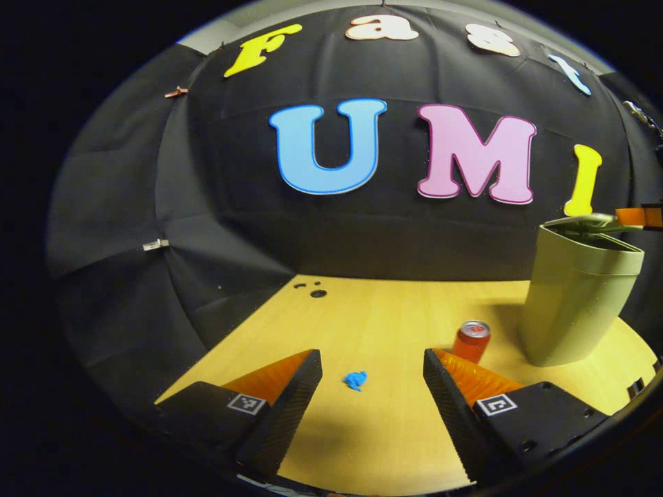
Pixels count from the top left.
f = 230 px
The z-distance from the camera to the upright red pop can at (472,340) is 27.0 cm.
The distance from the camera to point (205,141) is 64.2 cm.
The 3D distance between the upright red pop can at (472,340) and the small blue crumpled paper at (355,379) comes to 21.6 cm.
